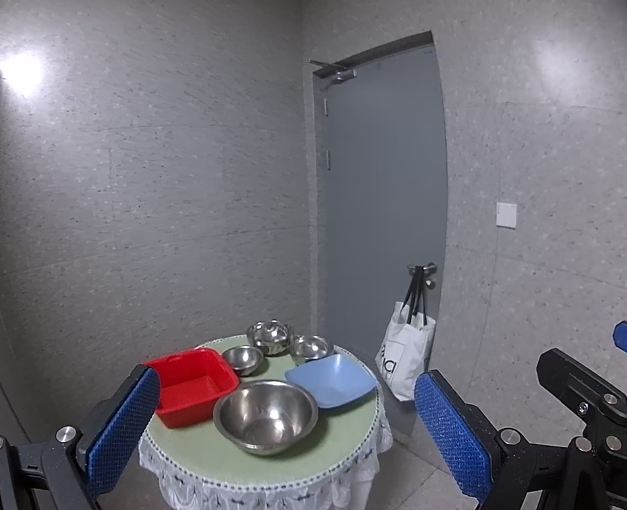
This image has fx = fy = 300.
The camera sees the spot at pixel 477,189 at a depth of 1140 millimeters.
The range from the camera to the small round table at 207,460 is 503 millimeters.
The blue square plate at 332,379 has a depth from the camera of 776 millimeters.
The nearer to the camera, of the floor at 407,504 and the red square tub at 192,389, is the red square tub.
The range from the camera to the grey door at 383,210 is 1614 millimeters.
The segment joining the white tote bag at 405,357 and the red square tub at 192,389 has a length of 1004 millimeters.
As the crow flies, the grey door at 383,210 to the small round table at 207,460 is 1417 millimeters.
